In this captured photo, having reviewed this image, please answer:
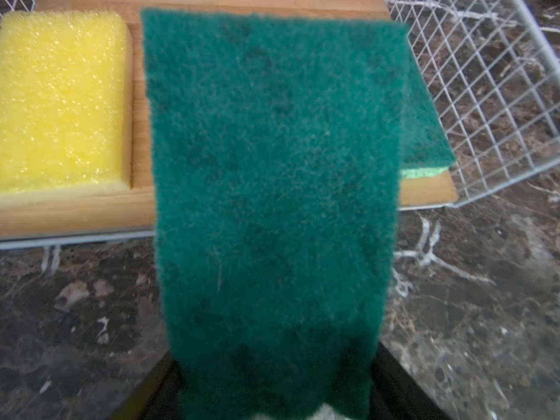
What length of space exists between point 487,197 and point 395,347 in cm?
13.0

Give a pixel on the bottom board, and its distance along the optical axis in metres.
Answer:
(55, 215), 0.128 metres

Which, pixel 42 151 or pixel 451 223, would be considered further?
pixel 451 223

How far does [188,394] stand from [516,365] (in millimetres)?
190

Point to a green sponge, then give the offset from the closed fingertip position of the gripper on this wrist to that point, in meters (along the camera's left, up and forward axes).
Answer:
(422, 134), offset (-0.090, 0.092, 0.051)

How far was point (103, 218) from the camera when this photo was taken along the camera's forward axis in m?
0.131

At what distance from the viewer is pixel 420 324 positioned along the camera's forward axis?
148 millimetres

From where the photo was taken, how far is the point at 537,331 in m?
0.156

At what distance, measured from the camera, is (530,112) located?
217 millimetres

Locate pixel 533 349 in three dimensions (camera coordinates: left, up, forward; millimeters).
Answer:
(-158, -81, 152)

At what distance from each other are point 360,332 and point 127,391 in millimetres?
124

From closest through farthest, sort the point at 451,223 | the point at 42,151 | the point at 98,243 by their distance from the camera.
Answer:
the point at 42,151
the point at 98,243
the point at 451,223

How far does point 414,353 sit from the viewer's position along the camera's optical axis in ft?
0.467

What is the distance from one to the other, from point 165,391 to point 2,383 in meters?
0.118

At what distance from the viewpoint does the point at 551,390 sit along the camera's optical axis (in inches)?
5.76

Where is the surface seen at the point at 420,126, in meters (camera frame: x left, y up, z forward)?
(-0.089, 0.050, 0.149)

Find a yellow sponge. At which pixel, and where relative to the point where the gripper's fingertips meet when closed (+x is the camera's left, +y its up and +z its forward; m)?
(47, 106), offset (0.124, 0.101, 0.027)

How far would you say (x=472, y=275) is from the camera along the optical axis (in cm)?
16.2

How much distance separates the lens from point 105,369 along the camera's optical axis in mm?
121

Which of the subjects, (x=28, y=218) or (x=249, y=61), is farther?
(x=28, y=218)
